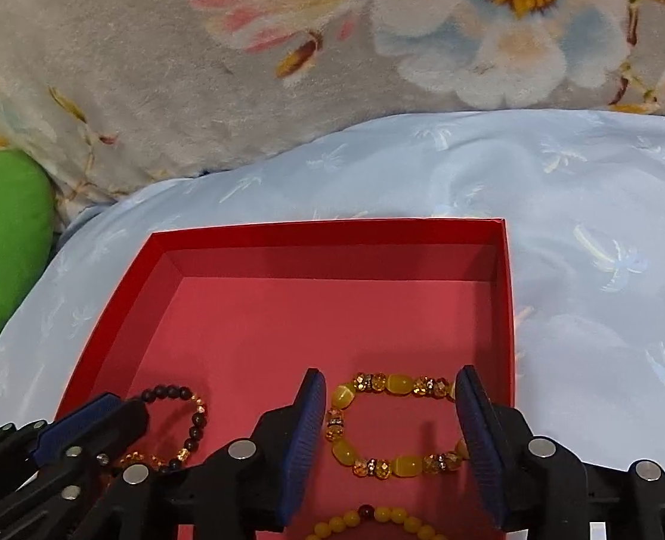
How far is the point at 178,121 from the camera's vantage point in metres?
0.36

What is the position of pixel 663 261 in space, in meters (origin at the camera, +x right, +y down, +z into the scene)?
(0.200, -0.008, 0.159)

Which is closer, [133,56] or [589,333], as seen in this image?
[589,333]

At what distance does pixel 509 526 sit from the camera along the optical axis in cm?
5.6

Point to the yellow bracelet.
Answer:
[397, 433]

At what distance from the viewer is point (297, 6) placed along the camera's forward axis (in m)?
0.24

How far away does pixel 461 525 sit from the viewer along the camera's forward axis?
0.399ft

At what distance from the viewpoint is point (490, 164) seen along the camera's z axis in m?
0.23

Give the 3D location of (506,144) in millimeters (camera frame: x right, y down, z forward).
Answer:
(122, -93, 234)

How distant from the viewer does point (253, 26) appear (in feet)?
0.86

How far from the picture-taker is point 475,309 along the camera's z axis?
192mm

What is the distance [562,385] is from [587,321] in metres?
0.04

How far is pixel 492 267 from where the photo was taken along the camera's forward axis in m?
0.19

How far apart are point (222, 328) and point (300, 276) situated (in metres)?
0.06

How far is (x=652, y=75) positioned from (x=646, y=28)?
5.5cm

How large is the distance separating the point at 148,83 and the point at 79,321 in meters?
0.24

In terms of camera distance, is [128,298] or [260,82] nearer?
[128,298]

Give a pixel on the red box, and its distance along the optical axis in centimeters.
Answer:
(327,232), 20.7 centimeters

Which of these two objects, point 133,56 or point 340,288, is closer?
point 340,288
